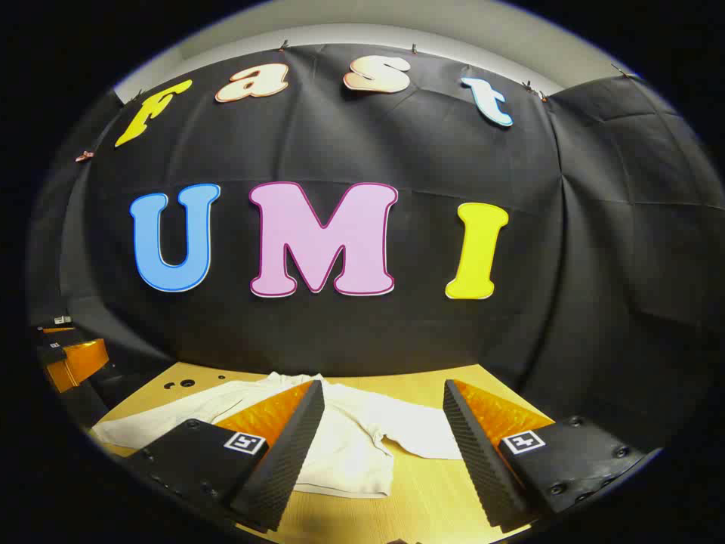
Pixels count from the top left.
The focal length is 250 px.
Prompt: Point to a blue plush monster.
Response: I can't see the blue plush monster here.

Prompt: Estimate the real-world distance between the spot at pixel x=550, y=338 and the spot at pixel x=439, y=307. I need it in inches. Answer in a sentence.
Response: They're about 17.3 inches apart.

